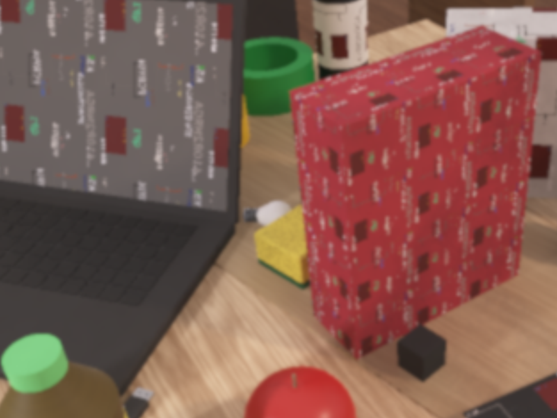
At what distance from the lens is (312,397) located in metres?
0.482

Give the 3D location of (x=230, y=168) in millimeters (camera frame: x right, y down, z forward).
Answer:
(-42, -36, 725)

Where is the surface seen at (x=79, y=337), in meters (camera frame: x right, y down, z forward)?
(-0.154, 0.100, 0.629)

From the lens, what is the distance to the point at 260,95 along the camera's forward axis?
0.907 metres

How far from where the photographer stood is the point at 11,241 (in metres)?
0.745

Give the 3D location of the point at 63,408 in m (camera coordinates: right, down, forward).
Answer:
(-0.113, 0.105, 0.426)

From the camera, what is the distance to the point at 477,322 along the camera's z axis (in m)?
0.608

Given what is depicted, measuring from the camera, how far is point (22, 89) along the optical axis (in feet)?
2.597

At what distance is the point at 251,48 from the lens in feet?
3.182

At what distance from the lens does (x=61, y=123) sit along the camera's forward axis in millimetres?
782

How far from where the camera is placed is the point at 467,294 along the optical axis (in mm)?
623

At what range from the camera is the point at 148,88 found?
740mm
